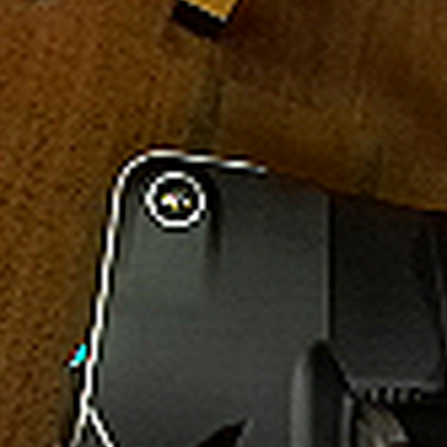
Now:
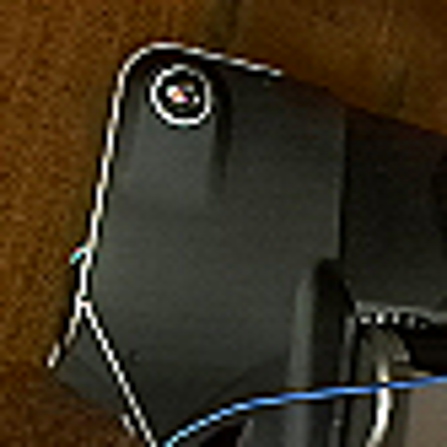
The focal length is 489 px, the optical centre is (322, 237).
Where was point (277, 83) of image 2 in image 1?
[263, 179]
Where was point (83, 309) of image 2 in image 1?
[89, 416]
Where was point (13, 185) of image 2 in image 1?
[11, 284]
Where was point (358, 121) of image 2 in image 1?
[340, 206]
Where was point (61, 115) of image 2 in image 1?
[57, 213]
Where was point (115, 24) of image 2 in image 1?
[106, 124]
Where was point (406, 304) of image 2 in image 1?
[398, 378]
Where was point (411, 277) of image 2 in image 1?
[402, 350]
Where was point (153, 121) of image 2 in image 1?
[148, 224]
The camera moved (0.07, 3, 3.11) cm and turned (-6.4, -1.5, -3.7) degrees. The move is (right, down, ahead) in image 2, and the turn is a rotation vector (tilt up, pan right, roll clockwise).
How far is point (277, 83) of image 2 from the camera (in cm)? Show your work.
Same point in image 1: (263, 179)
Lens distortion: small
With the camera's turn undone = (263, 179) rotated by (6.4, 1.5, 3.7) degrees = (281, 120)
Disparity in y = 120 - 83 = 37 px
Pixels from centre = 120 - 237 = -117 px
Depth = (focal length × move down - pixels from centre × move ahead) / disparity = (489 × 3 - (-117) × 3.11) / 37 = (1467 - (-363.87)) / 37 = 1830.87 / 37 = 49.5 cm
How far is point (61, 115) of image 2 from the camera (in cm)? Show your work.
Same point in image 1: (57, 213)
Lens distortion: small
With the camera's turn undone = (57, 213) rotated by (6.4, 1.5, 3.7) degrees = (74, 142)
Disparity in y = 142 - 115 = 27 px
Pixels from centre = 142 - 237 = -95 px
Depth = (focal length × move down - pixels from centre × move ahead) / disparity = (489 × 3 - (-95) × 3.11) / 27 = (1467 - (-295.45)) / 27 = 1762.45 / 27 = 65.3 cm
